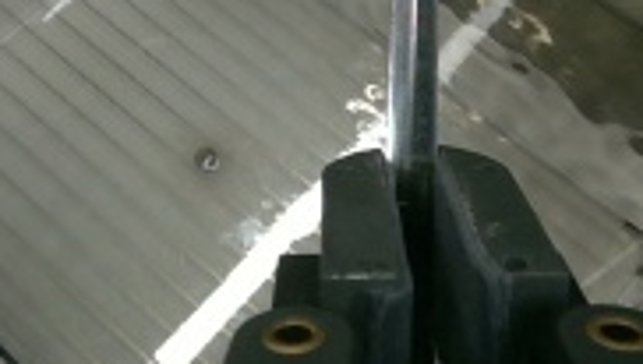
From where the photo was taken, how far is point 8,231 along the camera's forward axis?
23.5cm

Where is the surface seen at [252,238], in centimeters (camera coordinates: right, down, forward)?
(-2.1, 1.7, 23.7)

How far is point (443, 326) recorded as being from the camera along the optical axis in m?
0.09

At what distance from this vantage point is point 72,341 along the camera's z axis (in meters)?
0.22

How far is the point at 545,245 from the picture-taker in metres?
0.08

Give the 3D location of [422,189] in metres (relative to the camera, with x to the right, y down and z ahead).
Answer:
(0.014, 0.001, 0.104)

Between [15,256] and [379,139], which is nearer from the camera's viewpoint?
[15,256]

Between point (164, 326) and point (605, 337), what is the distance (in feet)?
0.57

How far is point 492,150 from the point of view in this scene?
0.25 meters

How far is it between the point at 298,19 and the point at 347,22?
18 mm

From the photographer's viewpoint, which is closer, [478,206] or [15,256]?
[478,206]

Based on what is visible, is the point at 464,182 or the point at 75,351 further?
the point at 75,351

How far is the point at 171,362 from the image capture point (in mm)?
221

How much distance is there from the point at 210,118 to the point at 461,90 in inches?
3.34

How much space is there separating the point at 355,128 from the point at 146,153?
0.223 feet

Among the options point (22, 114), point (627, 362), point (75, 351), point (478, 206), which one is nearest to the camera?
point (627, 362)

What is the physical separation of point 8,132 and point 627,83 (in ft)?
0.62

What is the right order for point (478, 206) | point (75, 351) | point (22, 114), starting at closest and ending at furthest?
point (478, 206) → point (75, 351) → point (22, 114)

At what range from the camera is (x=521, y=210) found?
0.286 feet

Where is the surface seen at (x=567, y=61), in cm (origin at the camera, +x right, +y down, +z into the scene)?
(6.9, -3.4, 21.2)

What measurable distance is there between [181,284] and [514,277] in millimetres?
169

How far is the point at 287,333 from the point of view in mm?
73

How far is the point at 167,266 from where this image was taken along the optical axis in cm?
23.2
